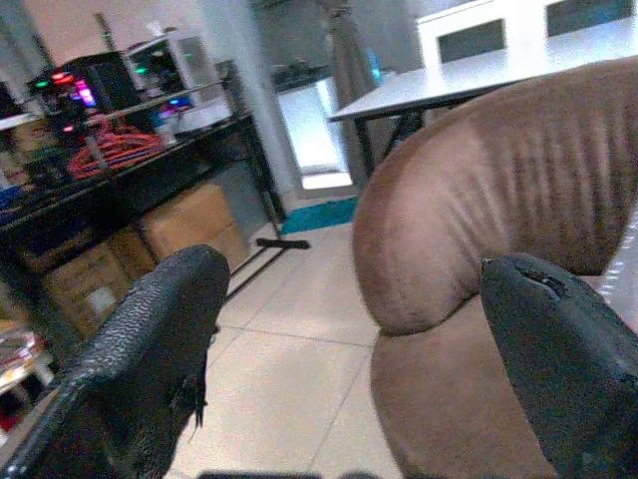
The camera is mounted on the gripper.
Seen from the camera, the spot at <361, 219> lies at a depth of 78.3 centimetres.
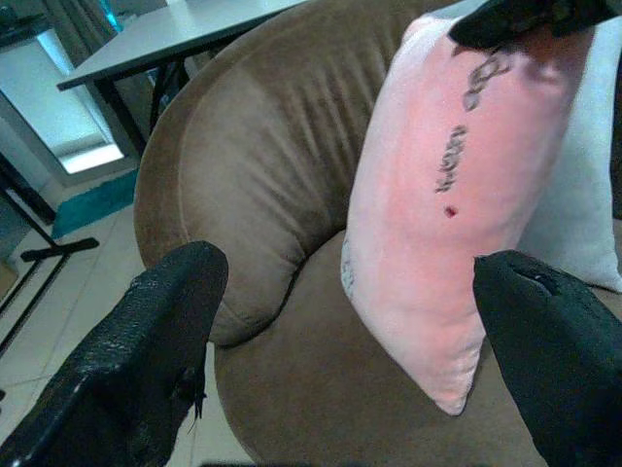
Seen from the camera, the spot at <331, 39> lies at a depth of 67.1 centimetres.
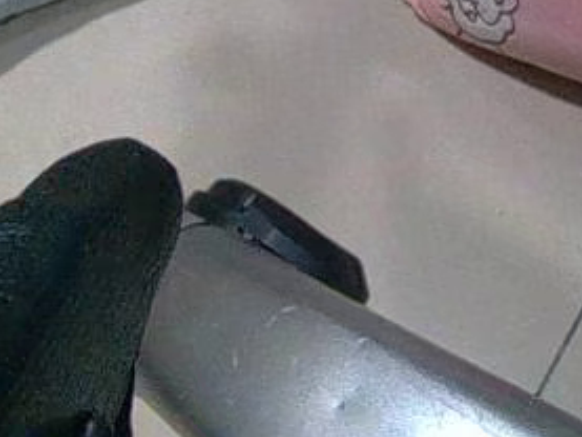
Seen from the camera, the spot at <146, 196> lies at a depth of 9.5 centimetres.
